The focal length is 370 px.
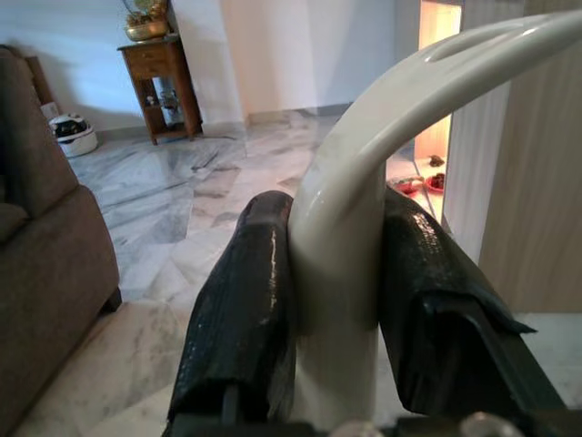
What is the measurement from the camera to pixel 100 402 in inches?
39.54

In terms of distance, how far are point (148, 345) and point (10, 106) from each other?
76.2cm

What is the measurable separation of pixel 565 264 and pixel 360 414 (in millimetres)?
1121

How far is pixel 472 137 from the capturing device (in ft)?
3.410

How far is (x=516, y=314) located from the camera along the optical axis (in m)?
1.062

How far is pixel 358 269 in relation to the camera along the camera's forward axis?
0.238 ft

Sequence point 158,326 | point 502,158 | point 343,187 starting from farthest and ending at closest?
1. point 158,326
2. point 502,158
3. point 343,187

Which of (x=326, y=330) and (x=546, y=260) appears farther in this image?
(x=546, y=260)

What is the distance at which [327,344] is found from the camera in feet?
0.264

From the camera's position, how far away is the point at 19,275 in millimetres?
870

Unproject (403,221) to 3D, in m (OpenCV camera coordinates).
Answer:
(0.022, 0.001, 0.074)

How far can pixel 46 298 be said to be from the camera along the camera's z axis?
3.093 feet

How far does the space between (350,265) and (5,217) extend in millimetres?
1046

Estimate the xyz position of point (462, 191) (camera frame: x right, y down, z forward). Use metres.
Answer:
(0.530, -0.075, 1.150)

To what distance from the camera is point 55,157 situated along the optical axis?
1008mm

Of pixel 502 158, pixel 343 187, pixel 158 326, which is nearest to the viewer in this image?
pixel 343 187

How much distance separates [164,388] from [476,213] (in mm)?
990

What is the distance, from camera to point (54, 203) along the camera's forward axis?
0.991 metres

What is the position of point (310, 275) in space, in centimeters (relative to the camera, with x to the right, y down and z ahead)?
(0.4, 1.2, 7.2)

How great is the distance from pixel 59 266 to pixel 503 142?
116.0 cm

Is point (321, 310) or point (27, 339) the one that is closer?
point (321, 310)
